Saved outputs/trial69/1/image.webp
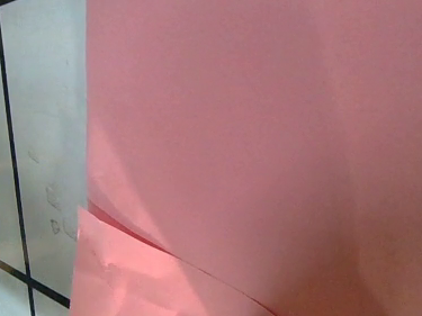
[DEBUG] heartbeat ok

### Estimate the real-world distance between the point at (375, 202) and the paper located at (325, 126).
Around 0.015 m.

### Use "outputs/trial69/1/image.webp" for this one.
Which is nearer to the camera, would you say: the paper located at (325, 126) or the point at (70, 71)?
The paper located at (325, 126).

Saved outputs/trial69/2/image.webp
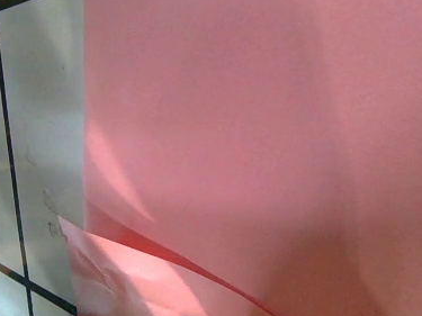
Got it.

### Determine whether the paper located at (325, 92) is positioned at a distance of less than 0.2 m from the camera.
Yes.

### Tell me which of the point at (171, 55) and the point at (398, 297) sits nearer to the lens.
The point at (398, 297).

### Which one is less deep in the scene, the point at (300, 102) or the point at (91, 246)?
The point at (300, 102).

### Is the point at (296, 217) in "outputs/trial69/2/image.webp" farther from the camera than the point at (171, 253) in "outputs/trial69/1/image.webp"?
No.

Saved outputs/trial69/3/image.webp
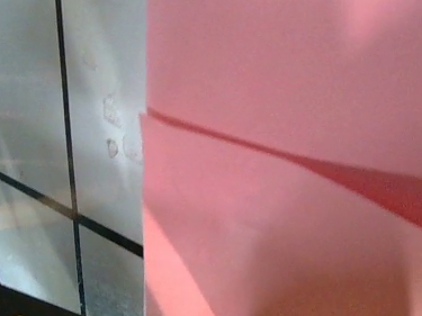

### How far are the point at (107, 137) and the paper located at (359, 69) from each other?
Around 0.078 m.

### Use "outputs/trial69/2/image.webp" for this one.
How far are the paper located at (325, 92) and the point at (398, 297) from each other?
Around 0.035 m.

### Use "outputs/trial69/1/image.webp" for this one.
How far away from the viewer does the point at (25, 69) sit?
Around 0.148 m.

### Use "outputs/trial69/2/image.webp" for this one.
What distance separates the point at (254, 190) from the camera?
Around 0.086 m.

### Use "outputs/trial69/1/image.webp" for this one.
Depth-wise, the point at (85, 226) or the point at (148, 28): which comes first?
The point at (148, 28).

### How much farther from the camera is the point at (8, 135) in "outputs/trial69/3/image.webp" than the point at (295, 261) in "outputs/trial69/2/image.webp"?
0.104 m.

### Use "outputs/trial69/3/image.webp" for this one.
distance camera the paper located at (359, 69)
Around 0.067 m.

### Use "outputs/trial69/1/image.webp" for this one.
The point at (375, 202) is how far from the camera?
Around 0.069 m.

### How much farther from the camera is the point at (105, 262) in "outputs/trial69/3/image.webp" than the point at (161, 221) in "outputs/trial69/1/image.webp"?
0.030 m.

